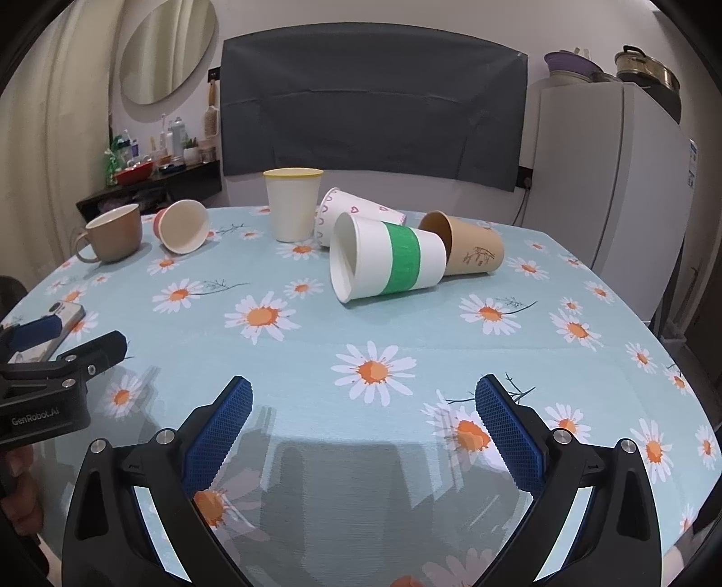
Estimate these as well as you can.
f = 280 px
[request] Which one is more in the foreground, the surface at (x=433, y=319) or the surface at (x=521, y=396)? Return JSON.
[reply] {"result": "surface at (x=521, y=396)"}
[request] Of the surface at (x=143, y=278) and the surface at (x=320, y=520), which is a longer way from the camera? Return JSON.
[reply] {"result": "surface at (x=143, y=278)"}
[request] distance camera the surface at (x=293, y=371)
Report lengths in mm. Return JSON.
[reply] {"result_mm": 172}
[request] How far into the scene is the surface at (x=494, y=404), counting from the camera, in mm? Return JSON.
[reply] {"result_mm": 90}
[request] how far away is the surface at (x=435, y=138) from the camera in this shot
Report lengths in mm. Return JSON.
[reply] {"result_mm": 841}
